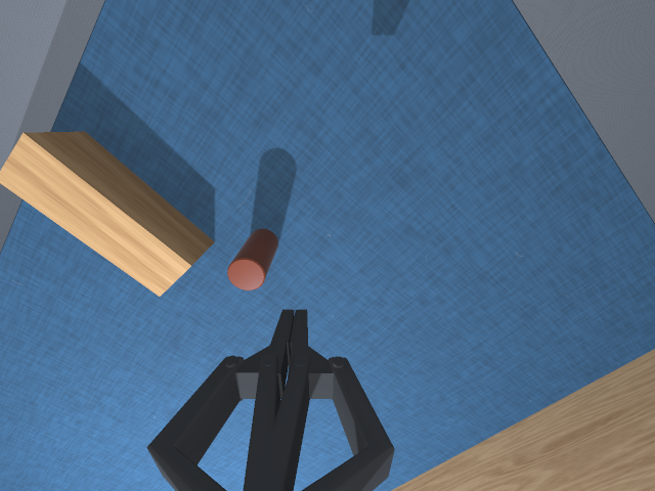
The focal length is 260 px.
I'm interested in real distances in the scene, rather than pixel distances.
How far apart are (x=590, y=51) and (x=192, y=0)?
1.37m

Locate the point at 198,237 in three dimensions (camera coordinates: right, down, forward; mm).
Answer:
(-120, -7, 241)

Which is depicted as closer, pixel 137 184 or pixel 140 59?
pixel 140 59

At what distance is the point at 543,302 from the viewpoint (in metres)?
0.29

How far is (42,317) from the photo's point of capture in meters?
0.29

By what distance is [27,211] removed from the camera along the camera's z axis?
9.55 inches

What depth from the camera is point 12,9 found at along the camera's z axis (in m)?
0.87

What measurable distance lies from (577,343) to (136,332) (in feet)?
1.72

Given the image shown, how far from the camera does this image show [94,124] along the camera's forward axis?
213 mm

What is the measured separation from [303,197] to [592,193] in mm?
265

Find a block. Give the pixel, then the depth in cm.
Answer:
[104, 206], 19.2 cm

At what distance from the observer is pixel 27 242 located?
25.6 centimetres

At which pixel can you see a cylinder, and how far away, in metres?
(253, 260), 0.195 metres

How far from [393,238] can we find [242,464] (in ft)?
1.45

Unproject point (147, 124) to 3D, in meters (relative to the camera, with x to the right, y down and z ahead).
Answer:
(-0.147, -0.099, 0.213)

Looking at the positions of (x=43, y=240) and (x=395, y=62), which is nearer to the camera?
(x=395, y=62)

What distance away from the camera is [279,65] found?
197 mm

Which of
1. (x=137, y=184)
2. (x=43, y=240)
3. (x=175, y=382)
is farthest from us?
(x=175, y=382)

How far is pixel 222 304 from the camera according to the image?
0.29m
